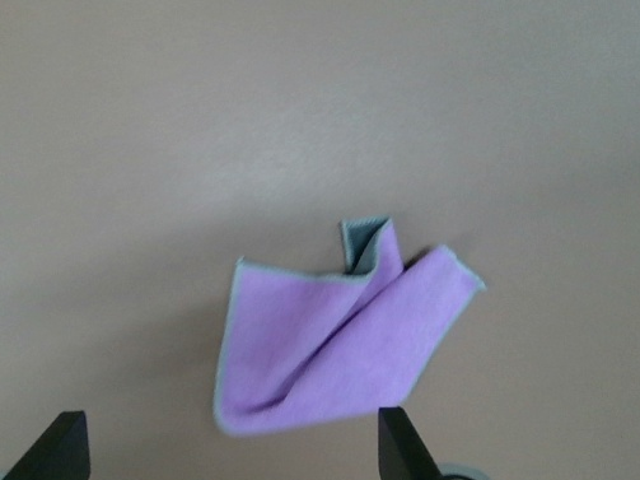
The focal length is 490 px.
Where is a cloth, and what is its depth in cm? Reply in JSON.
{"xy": [320, 348], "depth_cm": 42.2}
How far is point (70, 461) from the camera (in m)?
0.136
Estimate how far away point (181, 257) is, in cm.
41.7
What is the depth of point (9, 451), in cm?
42.5
